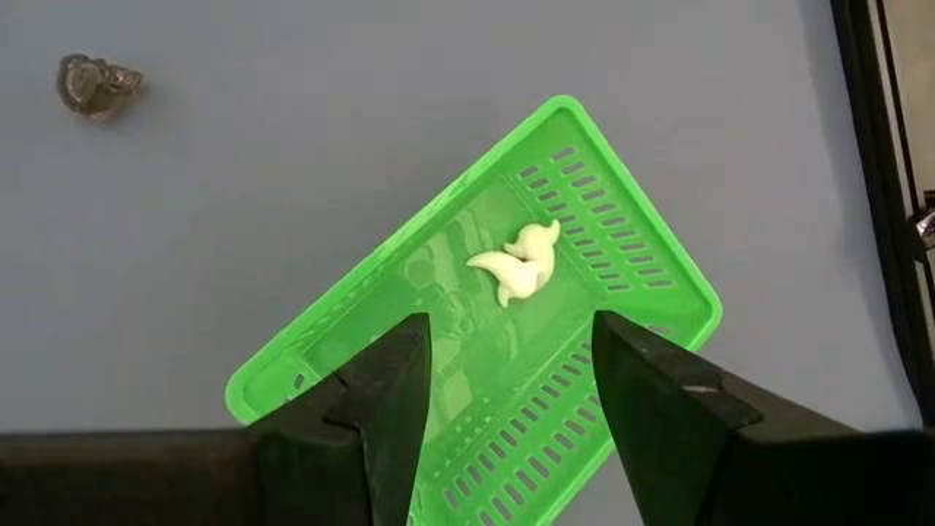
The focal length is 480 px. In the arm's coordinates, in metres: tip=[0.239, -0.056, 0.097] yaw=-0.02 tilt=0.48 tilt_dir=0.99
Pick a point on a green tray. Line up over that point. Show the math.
Green tray: at (642, 271)
Spot straight below the gripper: (425, 316)
Error right in the image ≈ 0.087 m
Error up in the image ≈ 0.020 m
Image right, in the arm's axes = (cos(yaw), sin(yaw)) = (cos(-0.02), sin(-0.02)) = (1.000, -0.020)
Image up, in the arm's axes = (-sin(yaw), cos(yaw)) = (0.020, 1.000)
Move = error right × image right + error up × image up = 0.087 × (1.000, -0.020) + 0.020 × (0.020, 1.000) = (0.087, 0.018) m
Goal = tip + move = (0.239, -0.056) + (0.087, 0.018) = (0.326, -0.038) m
Length of the move = √(0.087² + 0.018²) = 0.089 m
Already lined up (within 0.02 m)? 0.089 ≥ 0.02, so no
